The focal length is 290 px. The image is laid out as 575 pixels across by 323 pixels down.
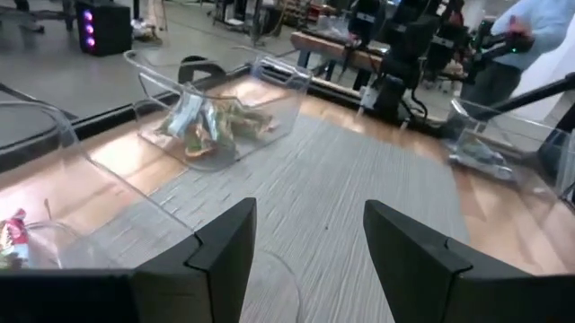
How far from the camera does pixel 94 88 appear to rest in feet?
7.921

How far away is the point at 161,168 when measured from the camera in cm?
35.6

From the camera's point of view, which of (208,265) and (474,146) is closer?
(208,265)

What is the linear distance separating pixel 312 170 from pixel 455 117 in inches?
15.75

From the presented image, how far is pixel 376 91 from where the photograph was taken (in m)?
0.685

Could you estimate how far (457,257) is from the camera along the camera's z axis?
6.5cm

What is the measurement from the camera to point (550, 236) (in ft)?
1.407

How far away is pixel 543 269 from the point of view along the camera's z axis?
0.358 metres

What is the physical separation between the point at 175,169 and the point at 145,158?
0.043 m

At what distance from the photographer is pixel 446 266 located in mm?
63

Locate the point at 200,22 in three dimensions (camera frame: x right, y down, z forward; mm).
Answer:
(-1315, -2097, 4273)

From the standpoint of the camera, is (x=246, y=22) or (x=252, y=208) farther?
(x=246, y=22)

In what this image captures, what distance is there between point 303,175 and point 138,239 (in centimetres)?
22.4

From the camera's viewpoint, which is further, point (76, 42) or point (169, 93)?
point (76, 42)

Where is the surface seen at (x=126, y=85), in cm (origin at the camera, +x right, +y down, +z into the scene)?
(-149.2, -72.0, 263.4)

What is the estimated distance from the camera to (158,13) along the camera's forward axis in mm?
3559

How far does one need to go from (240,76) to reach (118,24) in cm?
308.8

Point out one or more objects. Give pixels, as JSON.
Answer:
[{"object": "person", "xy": [539, 26]}]
